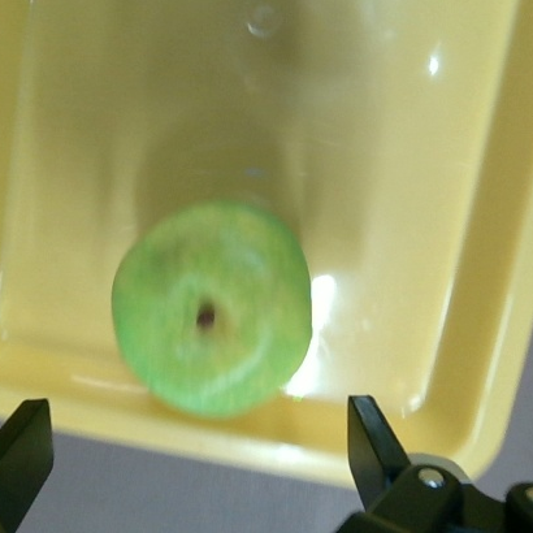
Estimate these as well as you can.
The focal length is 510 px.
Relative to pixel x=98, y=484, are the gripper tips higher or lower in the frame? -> higher
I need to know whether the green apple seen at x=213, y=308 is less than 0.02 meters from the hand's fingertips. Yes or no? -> no
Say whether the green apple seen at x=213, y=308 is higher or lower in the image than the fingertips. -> higher
